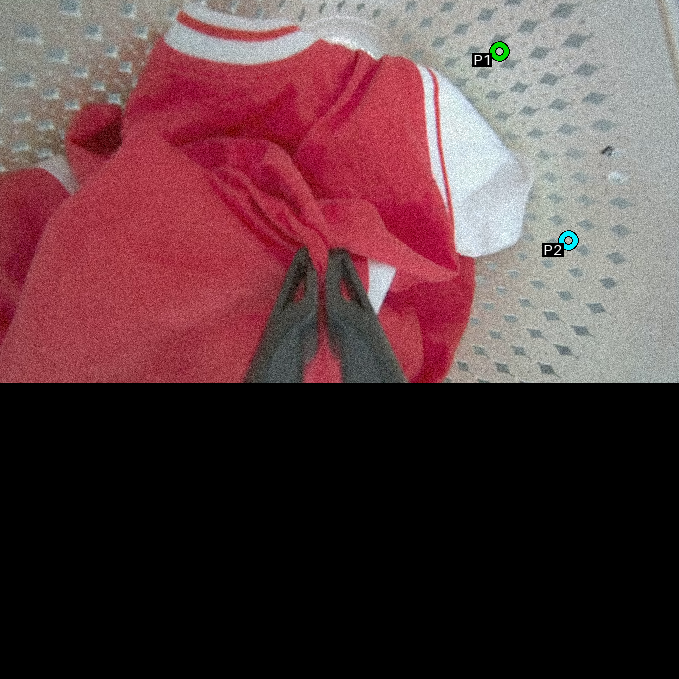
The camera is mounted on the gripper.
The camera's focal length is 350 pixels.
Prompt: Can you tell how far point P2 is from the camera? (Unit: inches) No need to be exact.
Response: 7

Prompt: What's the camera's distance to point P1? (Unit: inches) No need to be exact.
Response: 6

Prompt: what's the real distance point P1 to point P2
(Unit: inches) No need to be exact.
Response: 4

